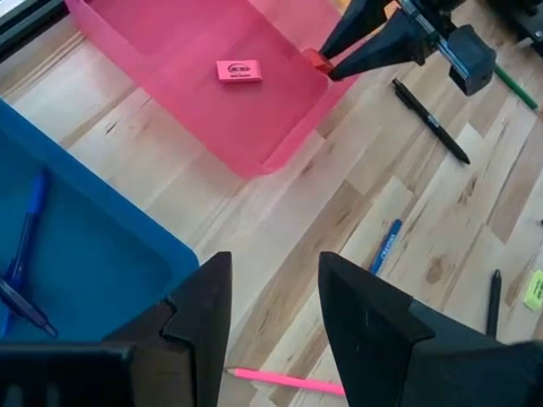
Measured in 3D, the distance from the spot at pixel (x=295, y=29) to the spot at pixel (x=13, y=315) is 40.8 cm.
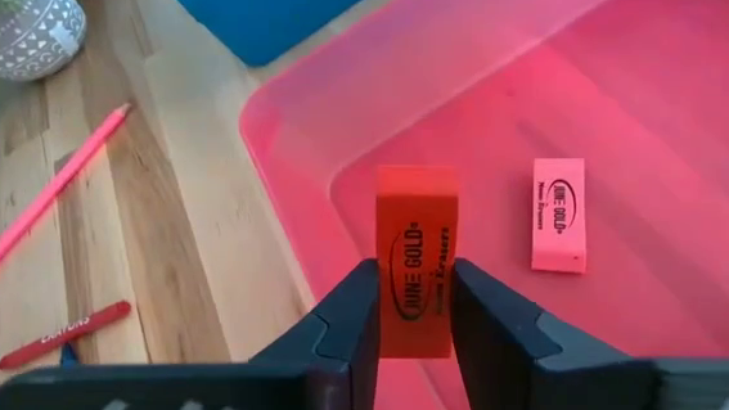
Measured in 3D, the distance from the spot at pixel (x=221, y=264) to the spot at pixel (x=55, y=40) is 26.0 cm.
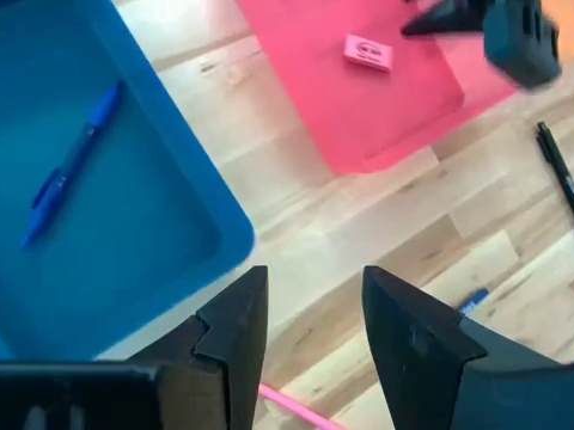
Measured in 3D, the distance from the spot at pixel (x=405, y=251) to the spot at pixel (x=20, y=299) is 30.5 cm.
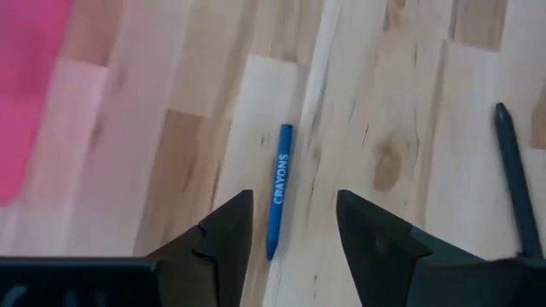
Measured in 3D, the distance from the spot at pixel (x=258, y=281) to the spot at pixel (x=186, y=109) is 12.4 cm.
